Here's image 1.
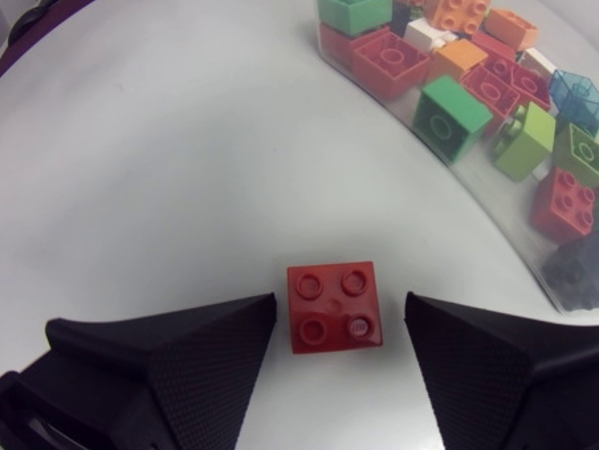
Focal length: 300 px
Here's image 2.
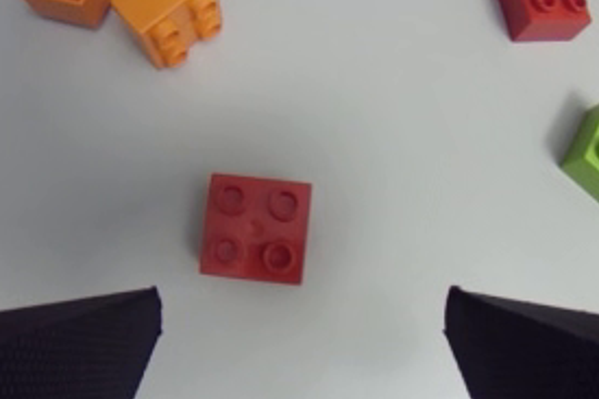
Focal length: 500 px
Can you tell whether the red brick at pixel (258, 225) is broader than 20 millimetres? Yes
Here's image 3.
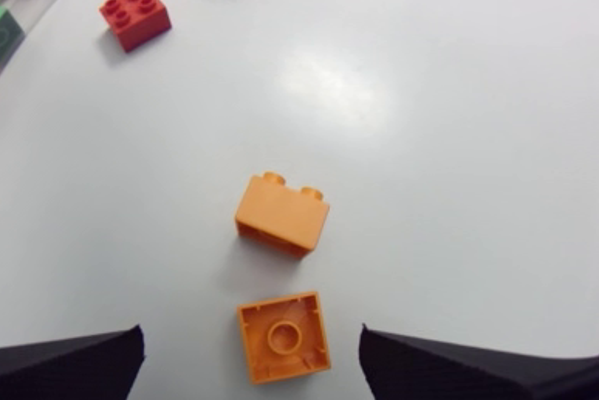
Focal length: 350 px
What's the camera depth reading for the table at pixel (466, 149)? 163 millimetres
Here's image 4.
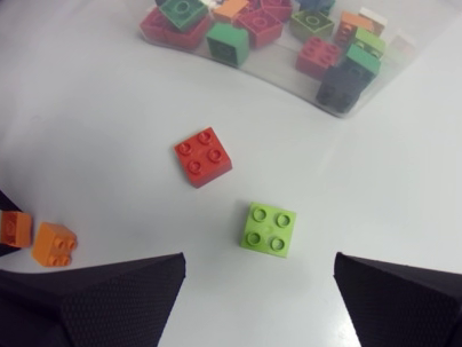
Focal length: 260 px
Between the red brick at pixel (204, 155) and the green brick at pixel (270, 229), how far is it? 69 millimetres
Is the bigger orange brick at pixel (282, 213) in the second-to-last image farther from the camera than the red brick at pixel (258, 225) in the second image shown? No
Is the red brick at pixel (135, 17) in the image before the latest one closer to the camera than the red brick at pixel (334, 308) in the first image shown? No
